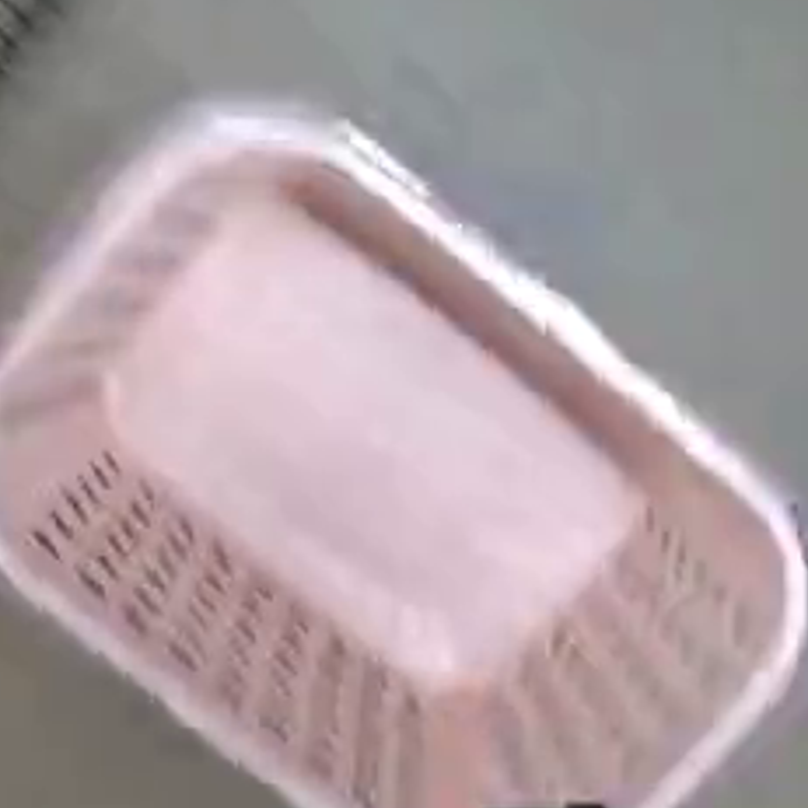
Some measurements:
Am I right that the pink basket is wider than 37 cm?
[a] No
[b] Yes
a
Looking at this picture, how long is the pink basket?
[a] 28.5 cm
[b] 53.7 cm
a
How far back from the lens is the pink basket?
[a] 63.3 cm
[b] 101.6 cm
a
